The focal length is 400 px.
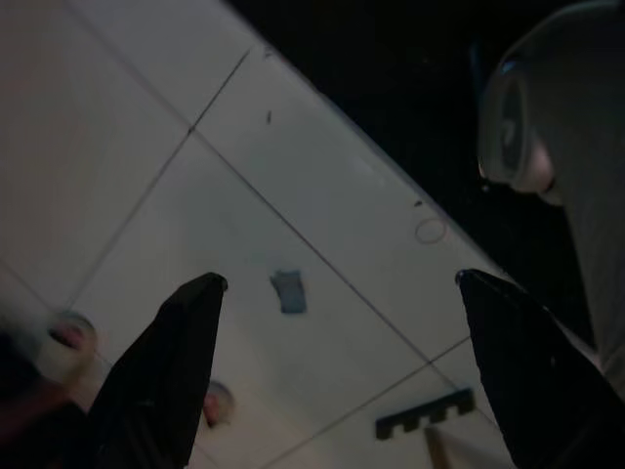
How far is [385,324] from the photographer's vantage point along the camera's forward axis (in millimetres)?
671

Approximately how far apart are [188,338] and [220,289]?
0.029 meters

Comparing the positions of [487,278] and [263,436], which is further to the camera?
[263,436]

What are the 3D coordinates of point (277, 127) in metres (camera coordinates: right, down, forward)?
(-0.061, -0.158, 0.595)

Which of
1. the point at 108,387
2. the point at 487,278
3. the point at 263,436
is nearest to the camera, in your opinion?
the point at 108,387

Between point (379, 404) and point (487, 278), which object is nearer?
point (487, 278)

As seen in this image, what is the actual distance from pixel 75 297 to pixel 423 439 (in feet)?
2.411

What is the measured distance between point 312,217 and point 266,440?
1.557 feet

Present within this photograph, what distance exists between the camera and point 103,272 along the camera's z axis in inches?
30.85

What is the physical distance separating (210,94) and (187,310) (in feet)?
2.009

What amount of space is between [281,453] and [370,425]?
20.3 centimetres

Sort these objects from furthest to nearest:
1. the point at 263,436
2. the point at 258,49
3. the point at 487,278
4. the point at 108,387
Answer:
the point at 263,436
the point at 258,49
the point at 487,278
the point at 108,387

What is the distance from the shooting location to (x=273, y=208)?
63.8 centimetres

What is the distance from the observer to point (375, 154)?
568 mm

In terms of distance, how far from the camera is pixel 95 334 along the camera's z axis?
0.814 metres

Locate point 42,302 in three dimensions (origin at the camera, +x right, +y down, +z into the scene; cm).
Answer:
(-58.9, 15.0, 83.5)

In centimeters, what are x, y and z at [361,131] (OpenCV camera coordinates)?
(6.1, -14.3, 56.0)

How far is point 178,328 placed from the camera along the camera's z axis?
0.080m

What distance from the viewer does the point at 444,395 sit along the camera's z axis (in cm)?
67.7

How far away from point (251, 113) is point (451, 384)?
55.3 centimetres

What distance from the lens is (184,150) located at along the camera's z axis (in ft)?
2.171

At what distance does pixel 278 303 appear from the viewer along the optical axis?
2.246 ft
